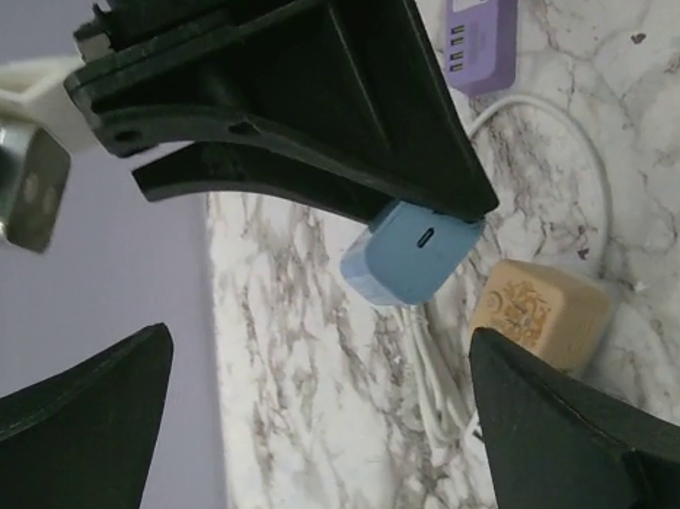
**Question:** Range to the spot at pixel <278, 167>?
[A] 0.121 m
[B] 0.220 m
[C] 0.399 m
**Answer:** [B] 0.220 m

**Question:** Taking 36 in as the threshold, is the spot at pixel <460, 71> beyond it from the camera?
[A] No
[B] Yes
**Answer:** [A] No

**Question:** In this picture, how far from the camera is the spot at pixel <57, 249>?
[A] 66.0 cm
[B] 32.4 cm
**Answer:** [A] 66.0 cm

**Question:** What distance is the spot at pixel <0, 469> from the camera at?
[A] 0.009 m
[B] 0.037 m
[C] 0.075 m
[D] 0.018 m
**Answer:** [C] 0.075 m

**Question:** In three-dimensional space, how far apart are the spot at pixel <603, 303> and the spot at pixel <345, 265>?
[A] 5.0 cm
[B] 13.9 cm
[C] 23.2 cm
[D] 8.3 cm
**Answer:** [C] 23.2 cm

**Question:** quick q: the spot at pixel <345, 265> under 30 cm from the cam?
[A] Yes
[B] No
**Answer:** [A] Yes

